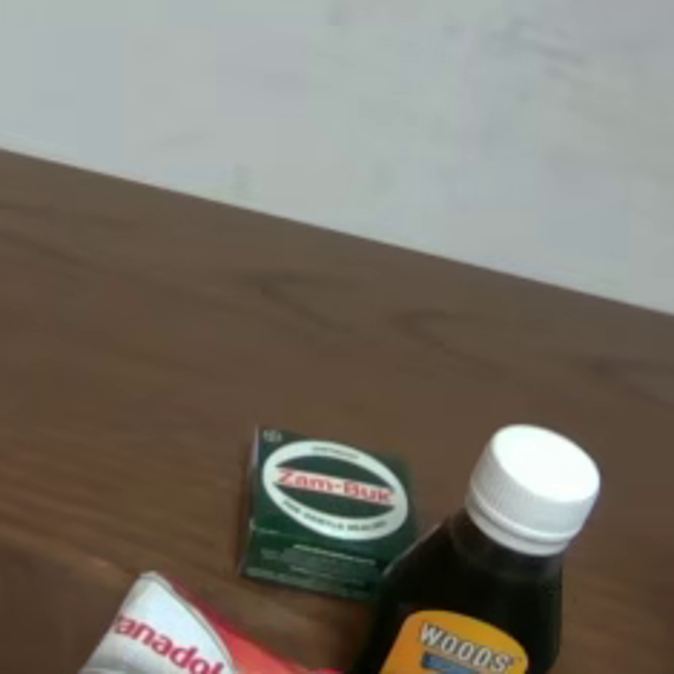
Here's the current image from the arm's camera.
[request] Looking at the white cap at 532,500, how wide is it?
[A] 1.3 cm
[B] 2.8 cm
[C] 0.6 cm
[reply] B
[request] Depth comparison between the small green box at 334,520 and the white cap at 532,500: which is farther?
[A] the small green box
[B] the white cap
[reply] A
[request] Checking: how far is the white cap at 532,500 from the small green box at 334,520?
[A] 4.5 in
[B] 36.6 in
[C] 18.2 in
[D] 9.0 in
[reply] A
